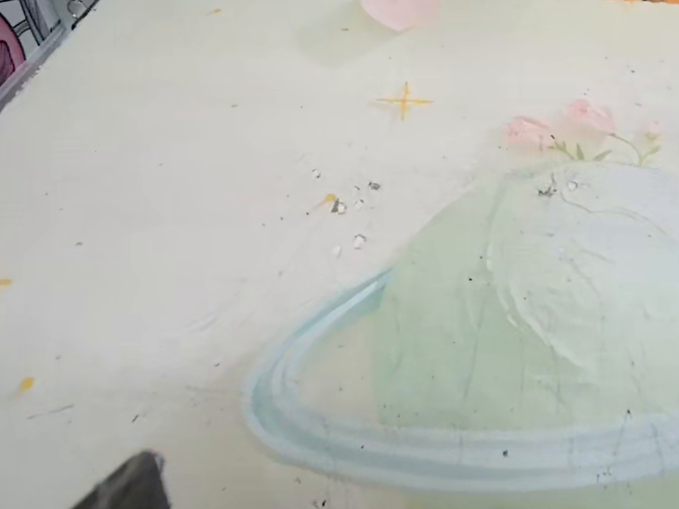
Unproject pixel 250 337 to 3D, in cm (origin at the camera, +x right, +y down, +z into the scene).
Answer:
(-3.0, 2.7, 25.6)

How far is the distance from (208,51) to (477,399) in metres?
0.251

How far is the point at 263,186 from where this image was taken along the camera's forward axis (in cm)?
30.5

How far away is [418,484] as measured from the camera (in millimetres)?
214

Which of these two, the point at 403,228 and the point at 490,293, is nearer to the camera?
the point at 490,293

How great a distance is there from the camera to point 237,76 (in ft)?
1.187

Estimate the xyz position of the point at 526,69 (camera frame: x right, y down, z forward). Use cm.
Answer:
(10.9, -10.1, 34.4)

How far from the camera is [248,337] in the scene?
10.10 inches

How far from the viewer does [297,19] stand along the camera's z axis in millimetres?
393

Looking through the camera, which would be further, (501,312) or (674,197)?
(674,197)

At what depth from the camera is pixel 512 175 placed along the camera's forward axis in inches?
11.56

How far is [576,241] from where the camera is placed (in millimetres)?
265

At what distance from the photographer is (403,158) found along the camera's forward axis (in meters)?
0.308

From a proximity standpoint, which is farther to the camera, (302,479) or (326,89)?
(326,89)

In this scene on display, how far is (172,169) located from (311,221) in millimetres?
75

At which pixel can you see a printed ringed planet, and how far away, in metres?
(571, 335), 0.238 metres

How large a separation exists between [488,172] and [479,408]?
0.113 m

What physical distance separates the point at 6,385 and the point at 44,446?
0.097 ft
